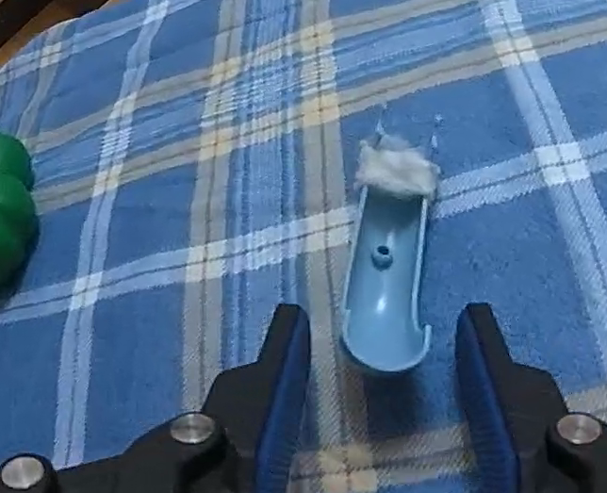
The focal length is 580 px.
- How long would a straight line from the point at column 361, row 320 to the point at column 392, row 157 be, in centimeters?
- 4.4 centimeters
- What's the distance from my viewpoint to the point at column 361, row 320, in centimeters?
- 12.8 centimeters
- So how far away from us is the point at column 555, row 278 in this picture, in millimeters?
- 128 millimeters
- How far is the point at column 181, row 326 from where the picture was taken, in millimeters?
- 163 millimeters
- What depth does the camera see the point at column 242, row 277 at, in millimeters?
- 164 millimeters
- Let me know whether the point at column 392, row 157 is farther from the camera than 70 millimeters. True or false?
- true
